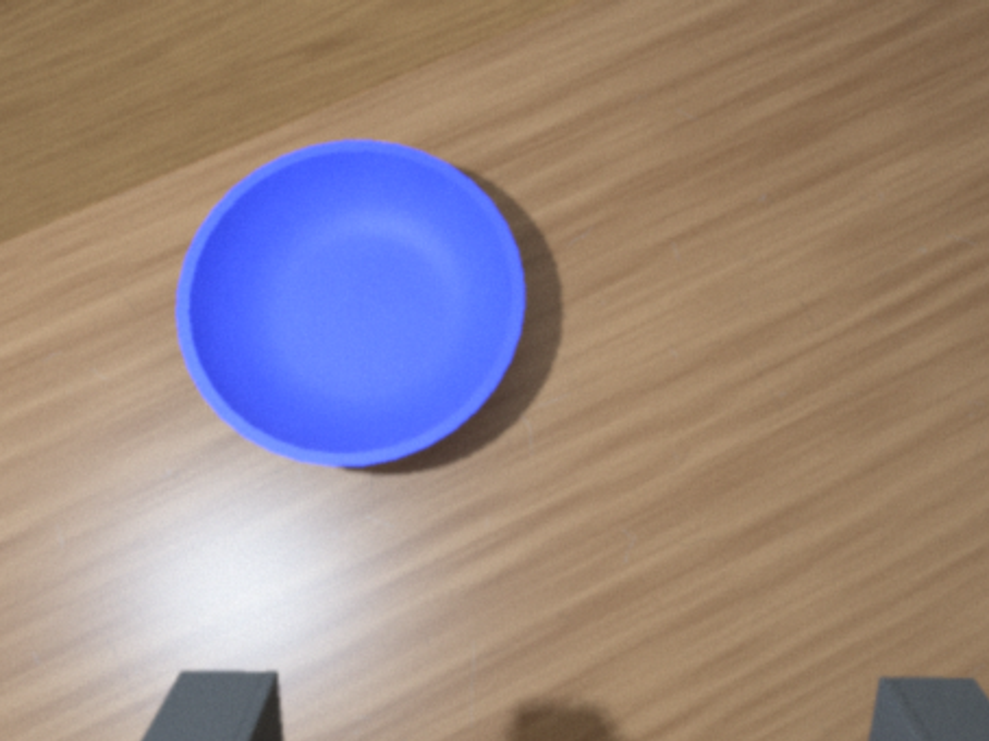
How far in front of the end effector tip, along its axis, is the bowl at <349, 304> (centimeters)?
12.4cm.

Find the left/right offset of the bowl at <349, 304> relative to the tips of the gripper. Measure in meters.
0.054m to the left.

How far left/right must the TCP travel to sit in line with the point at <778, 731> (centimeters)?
5.3cm to the right.

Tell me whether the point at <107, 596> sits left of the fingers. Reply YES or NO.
YES.

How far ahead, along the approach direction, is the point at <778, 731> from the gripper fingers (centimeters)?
6.7cm.

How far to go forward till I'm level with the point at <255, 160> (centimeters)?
15.3cm.

